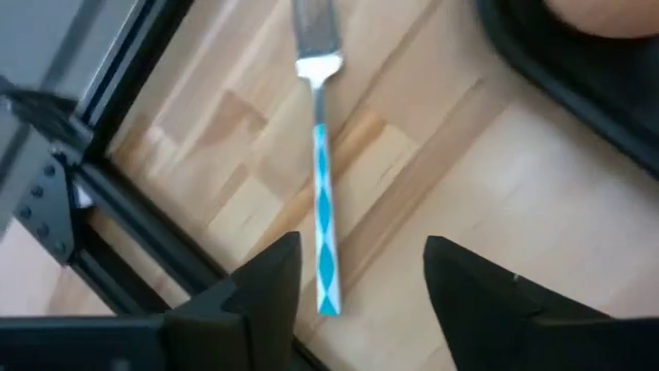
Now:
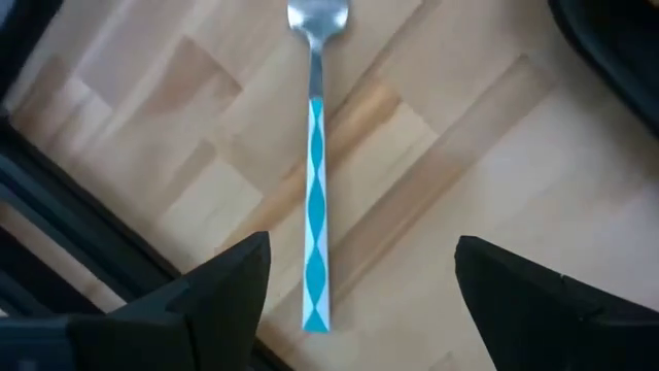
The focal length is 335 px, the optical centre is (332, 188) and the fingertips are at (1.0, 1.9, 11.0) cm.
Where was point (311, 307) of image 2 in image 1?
[323, 294]
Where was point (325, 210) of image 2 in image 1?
[332, 213]
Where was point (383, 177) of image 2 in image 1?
[378, 183]
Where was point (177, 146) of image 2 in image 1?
[222, 169]
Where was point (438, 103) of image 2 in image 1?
[416, 121]
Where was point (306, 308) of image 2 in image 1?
[319, 294]
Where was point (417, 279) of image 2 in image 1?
[413, 269]
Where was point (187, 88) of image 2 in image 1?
[229, 125]
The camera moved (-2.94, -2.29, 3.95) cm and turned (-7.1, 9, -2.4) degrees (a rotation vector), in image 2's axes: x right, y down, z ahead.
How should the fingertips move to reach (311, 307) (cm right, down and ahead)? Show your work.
In image 1: (323, 294)
Lens distortion: small
Corrected for the turn = (323, 294) rotated by (7.1, -9, 2.4) degrees = (267, 250)
Parallax in y = 250 − 307 = -57 px
Pixels from centre = 250 − 188 = 62 px
Depth = (focal length × move down − pixels from centre × move ahead) ÷ parallax = (335 × (-2.29) − 62 × 3.95) ÷ (-57) = (-767.15 − 244.9) ÷ (-57) = -1012.05 ÷ (-57) = 17.8 cm
Right of the camera = (x − centre x) × depth ÷ focal length = (311 − 332) × 17.8 ÷ 335 = -1.1 cm
Down from the camera = (y − centre y) × depth ÷ focal length = (307 − 188) × 17.8 ÷ 335 = 6.3 cm
From the fingertips = (right, down, depth) − fingertips = (-1.1, 6.3, 17.8) − (1.0, 1.9, 11.0) = (-2.1, 4.4, 6.8) cm
Between the fingers? no
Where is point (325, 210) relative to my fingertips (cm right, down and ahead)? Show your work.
In image 1: (332, 213)
Lens distortion: small
Corrected for the turn = (332, 213) rotated by (7.1, -9, 2.4) degrees = (279, 170)
Parallax in x = 279 − 325 = -46 px
Pixels from centre = 279 − 332 = -53 px
Depth = (focal length × move right − pixels from centre × move ahead) ÷ parallax = (335 × (-2.94) − (-53) × 3.95) ÷ (-46) = (-984.9 − (-209.35)) ÷ (-46) = -775.55 ÷ (-46) = 16.9 cm
Right of the camera = (x − centre x) × depth ÷ focal length = (325 − 332) × 16.9 ÷ 335 = -0.4 cm
Down from the camera = (y − centre y) × depth ÷ focal length = (210 − 188) × 16.9 ÷ 335 = 1.1 cm
From the fingertips = (right, down, depth) − fingertips = (-0.4, 1.1, 16.9) − (1.0, 1.9, 11.0) = (-1.4, -0.8, 5.9) cm
Between the fingers? no
